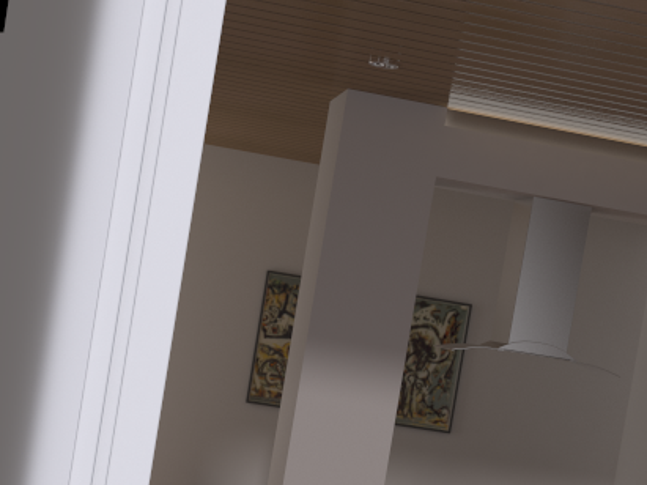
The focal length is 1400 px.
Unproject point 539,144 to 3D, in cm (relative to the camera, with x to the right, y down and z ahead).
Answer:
(85, -38, 558)

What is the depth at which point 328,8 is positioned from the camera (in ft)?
13.5

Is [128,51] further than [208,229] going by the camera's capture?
No

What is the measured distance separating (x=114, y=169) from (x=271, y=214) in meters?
6.48

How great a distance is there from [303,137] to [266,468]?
2193 millimetres

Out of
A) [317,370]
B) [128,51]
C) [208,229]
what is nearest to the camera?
[128,51]

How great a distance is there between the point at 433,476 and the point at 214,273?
1830 millimetres

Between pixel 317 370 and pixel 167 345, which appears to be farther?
pixel 317 370

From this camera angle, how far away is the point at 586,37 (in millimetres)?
3926

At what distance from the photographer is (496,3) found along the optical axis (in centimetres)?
372

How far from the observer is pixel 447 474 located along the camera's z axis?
27.9 ft

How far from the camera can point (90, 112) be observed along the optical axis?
1.88 metres

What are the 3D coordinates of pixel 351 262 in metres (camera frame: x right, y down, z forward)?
(0.11, 0.08, 5.45)

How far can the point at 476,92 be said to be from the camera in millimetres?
5072

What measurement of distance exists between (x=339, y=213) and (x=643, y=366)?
3.79 meters

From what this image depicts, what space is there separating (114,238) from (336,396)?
360 centimetres

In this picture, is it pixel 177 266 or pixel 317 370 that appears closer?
pixel 177 266

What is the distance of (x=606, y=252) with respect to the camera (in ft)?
28.6

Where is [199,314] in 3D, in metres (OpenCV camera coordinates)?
(-0.74, 0.43, 8.28)

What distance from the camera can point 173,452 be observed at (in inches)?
324

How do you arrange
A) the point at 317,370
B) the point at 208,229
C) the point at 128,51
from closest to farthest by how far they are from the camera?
the point at 128,51 < the point at 317,370 < the point at 208,229

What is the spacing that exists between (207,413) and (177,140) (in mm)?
6461

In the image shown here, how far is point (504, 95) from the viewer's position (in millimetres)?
5042
